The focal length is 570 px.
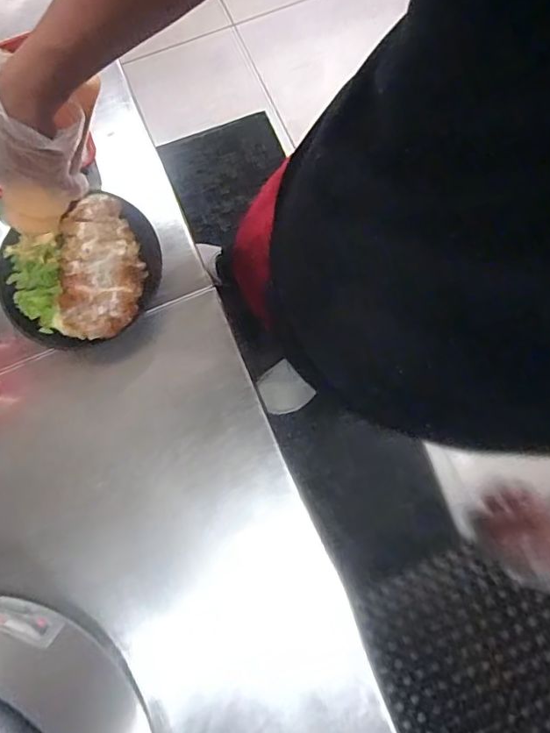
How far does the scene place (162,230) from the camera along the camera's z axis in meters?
0.684

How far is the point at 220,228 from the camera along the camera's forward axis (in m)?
1.495

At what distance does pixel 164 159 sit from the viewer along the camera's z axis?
1.556 m

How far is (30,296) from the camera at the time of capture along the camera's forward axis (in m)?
0.602

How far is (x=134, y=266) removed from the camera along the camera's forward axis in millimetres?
629

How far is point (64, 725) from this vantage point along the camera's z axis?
62.5 cm
